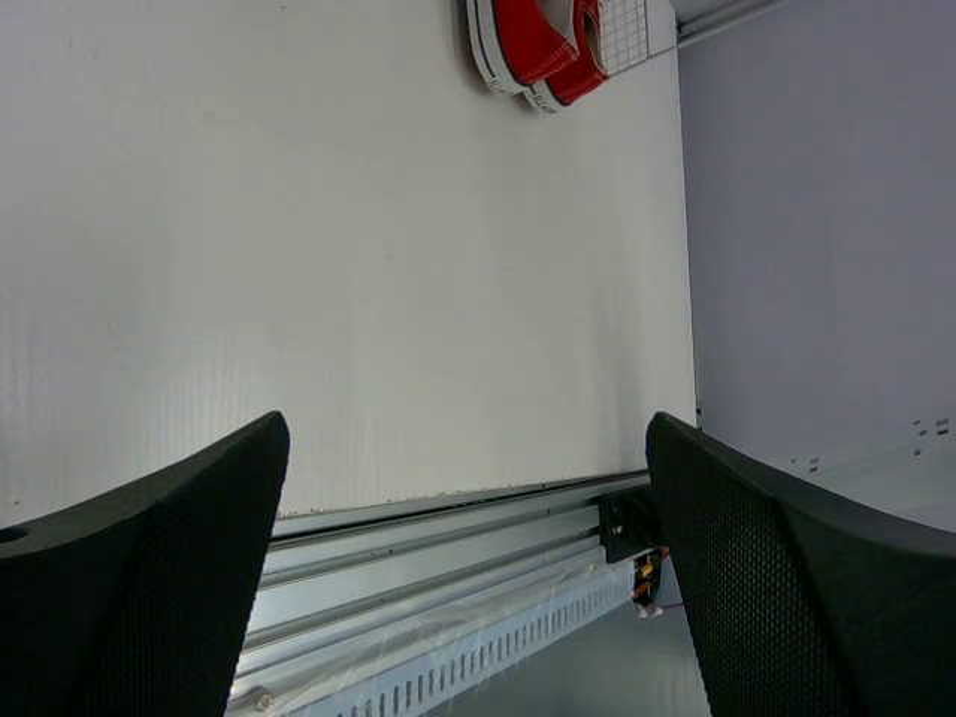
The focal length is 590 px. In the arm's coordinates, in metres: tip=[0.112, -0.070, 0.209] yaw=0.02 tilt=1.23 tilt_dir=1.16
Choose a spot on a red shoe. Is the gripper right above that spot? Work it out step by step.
Red shoe: at (519, 45)
Where the gripper would land: (145, 443)
Offset right in the picture ≈ 0.224 m
Offset up in the picture ≈ 0.311 m
Picture right, in the arm's axes = (cos(yaw), sin(yaw)) = (cos(0.02), sin(0.02)) = (1.000, 0.020)
Picture up, in the arm's axes = (-sin(yaw), cos(yaw)) = (-0.020, 1.000)
Move = offset right * picture right + offset up * picture up = 0.224 * (1.000, 0.020) + 0.311 * (-0.020, 1.000) = (0.218, 0.315) m
Goal = tip + move = (0.112, -0.070) + (0.218, 0.315) = (0.330, 0.245) m
Distance to move = sqrt(0.218^2 + 0.315^2) = 0.383 m
Lined up (within 0.02 m)? 0.383 >= 0.02, so no
